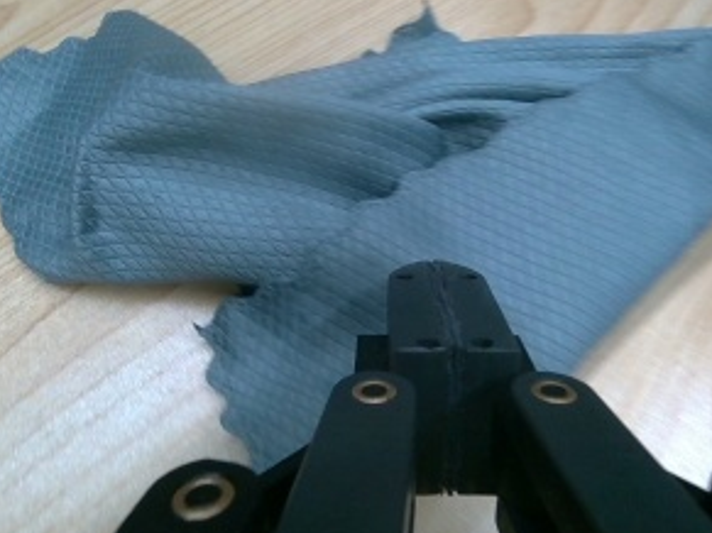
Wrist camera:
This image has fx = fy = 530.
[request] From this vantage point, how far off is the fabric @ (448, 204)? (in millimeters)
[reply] 115 millimeters
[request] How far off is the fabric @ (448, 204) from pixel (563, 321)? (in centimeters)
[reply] 3 centimeters
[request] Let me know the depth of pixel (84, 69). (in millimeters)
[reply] 142 millimeters
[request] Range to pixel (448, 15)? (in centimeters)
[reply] 17 centimeters
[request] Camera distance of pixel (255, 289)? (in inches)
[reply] 5 inches
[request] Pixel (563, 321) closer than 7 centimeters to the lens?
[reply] no
